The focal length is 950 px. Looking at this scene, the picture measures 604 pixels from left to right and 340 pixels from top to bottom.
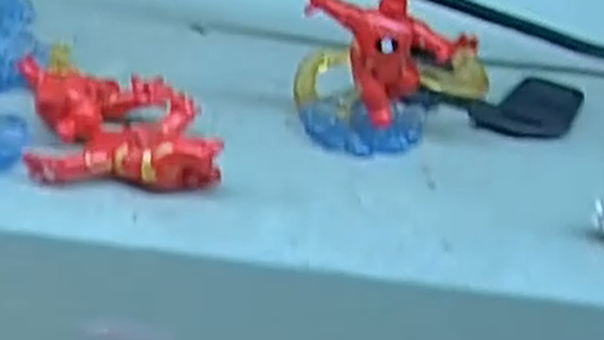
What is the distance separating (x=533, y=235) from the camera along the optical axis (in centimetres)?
24.8

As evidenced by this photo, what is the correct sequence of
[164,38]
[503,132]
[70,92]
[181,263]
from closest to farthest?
[181,263], [70,92], [503,132], [164,38]

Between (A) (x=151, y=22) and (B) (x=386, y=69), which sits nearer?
(B) (x=386, y=69)

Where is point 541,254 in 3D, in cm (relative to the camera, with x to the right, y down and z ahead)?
(6.1, 2.1, 24.0)

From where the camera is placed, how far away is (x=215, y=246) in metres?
0.23

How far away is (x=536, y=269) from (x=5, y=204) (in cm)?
13.2

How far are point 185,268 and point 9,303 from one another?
0.05 metres

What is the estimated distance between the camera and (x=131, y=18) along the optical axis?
0.35m

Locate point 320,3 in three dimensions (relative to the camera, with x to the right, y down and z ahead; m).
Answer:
(0.005, -0.046, 0.262)

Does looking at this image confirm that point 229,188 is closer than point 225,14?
Yes

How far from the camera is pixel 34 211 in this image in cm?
23.3

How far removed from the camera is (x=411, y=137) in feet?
0.92

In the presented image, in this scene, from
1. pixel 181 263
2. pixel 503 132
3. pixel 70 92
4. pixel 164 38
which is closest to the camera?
pixel 181 263

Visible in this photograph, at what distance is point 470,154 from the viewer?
284mm

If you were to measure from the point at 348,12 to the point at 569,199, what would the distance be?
0.08 metres

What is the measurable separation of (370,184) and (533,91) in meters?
0.09

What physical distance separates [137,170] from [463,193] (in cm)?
9.1

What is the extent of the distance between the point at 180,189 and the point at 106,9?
5.24 inches

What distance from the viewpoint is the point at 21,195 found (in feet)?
0.78

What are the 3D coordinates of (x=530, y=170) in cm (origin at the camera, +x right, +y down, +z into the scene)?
(6.9, 0.0, 28.1)

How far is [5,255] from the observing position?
0.23 m

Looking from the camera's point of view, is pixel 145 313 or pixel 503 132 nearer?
pixel 145 313

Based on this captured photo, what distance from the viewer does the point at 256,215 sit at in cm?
24.1
